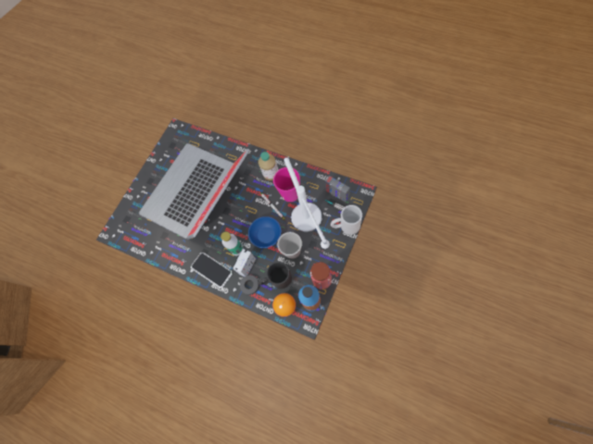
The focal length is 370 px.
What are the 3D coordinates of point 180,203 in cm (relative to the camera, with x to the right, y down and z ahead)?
(-43.7, -7.1, 139.9)

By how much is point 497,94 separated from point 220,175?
1.86 metres

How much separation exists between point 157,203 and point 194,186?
5.88 inches

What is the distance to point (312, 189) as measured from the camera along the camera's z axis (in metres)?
1.38

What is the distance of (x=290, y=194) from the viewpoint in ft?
4.04

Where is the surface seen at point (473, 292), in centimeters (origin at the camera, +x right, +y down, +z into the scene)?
(90.0, 36.1, 189.7)

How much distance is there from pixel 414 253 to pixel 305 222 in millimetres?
927

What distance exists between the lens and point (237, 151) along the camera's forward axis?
1469 mm

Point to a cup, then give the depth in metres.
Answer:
(286,184), 1.306 metres

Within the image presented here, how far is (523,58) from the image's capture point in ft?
7.77

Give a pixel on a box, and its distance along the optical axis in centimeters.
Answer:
[244, 263], 121.4 centimeters

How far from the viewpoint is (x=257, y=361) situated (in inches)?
74.44

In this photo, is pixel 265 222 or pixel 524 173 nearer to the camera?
pixel 265 222

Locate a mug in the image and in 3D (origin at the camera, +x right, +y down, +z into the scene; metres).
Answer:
[350,217], at (0.192, -0.015, 1.315)

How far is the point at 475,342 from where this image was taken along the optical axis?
181.3 centimetres

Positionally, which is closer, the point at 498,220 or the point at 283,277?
the point at 283,277

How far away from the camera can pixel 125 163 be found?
7.902 ft

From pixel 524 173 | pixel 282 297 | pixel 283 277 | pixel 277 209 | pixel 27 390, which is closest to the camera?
pixel 282 297

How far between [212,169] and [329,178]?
46.2 cm

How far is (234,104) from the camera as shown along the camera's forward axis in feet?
8.15
